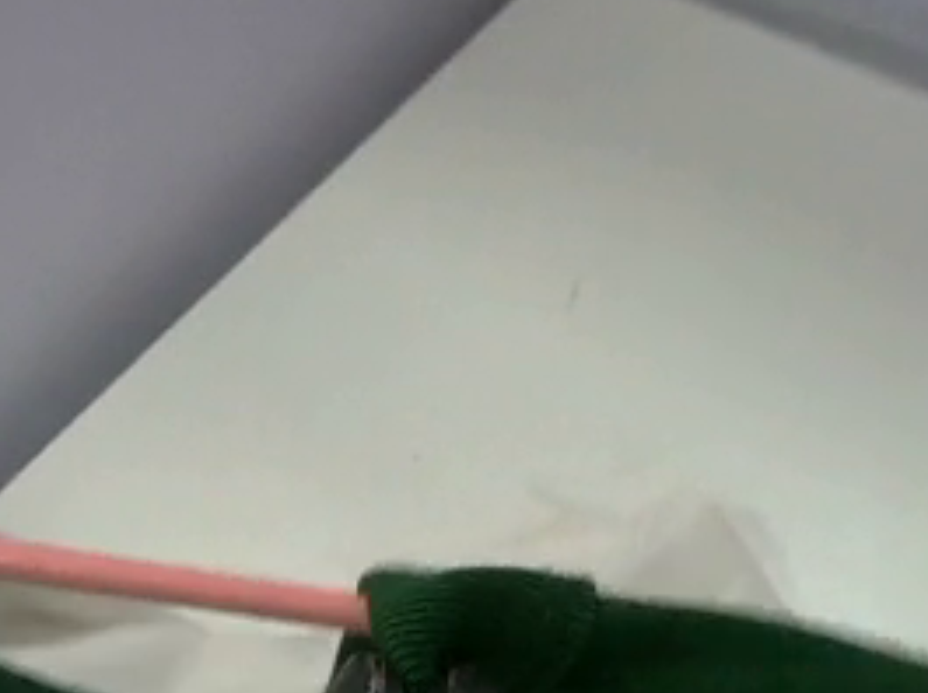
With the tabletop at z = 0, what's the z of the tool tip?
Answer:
40.1 centimetres
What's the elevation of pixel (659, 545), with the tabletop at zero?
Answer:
0.0 centimetres
